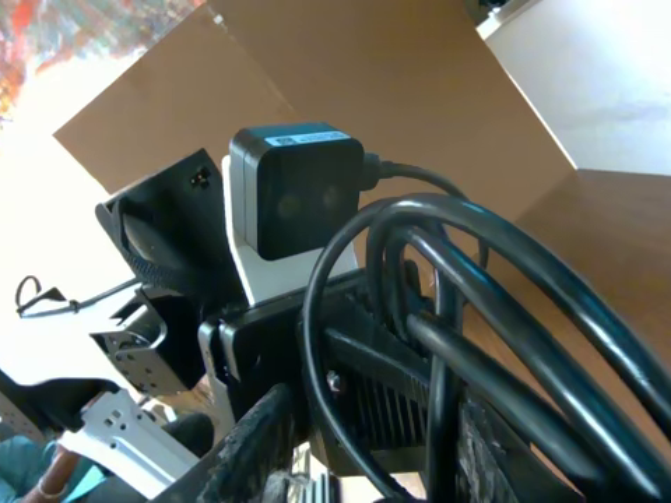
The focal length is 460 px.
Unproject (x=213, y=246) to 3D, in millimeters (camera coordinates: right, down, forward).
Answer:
(-61, -3, 233)

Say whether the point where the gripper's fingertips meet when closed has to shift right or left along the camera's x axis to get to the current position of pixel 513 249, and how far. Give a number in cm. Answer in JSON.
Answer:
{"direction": "right", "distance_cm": 2.4}

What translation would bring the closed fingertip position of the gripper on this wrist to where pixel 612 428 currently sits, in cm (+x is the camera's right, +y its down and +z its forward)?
(3.3, -0.9, -3.2)

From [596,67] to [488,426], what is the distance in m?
0.808

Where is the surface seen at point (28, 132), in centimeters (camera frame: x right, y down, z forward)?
(-167.5, -65.6, 259.9)

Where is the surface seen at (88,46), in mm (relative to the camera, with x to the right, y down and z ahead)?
(-1318, -1100, 2517)

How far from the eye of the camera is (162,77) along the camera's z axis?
95.7 cm

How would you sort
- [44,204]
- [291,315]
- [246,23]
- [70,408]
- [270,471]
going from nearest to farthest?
[270,471] → [291,315] → [70,408] → [246,23] → [44,204]

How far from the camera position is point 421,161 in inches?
39.43

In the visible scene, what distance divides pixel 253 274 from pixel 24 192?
9.912 ft

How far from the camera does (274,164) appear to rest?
5.84 inches

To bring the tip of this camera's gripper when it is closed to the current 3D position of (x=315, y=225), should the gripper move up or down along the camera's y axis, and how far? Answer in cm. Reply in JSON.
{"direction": "up", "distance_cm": 4.4}

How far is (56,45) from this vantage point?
251.5cm

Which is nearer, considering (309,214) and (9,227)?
(309,214)

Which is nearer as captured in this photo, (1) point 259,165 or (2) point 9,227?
(1) point 259,165

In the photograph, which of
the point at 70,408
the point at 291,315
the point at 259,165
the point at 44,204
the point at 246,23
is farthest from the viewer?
the point at 44,204

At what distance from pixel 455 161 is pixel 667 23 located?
1.669ft

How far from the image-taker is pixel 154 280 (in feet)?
0.789

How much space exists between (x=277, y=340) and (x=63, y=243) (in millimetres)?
2960

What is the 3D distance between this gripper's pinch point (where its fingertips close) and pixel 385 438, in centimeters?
6.9

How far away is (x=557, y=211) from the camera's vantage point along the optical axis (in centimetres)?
91.1

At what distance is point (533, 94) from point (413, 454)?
38.72 inches

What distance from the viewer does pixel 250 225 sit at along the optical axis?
6.31 inches

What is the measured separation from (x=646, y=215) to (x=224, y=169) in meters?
0.741

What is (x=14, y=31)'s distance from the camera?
8.182 ft

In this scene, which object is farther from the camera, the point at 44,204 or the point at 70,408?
the point at 44,204

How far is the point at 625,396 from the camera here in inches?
18.23
